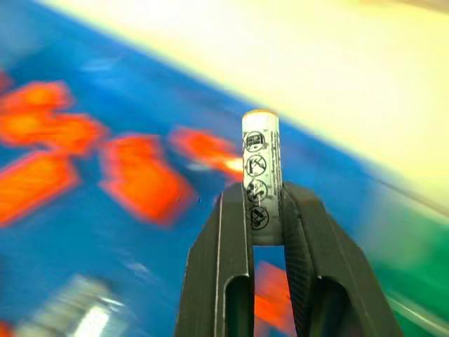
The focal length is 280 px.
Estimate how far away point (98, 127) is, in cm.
21.5
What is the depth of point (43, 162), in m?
0.202
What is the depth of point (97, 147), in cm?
20.7
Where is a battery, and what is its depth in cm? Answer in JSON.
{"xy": [262, 173], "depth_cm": 9.4}
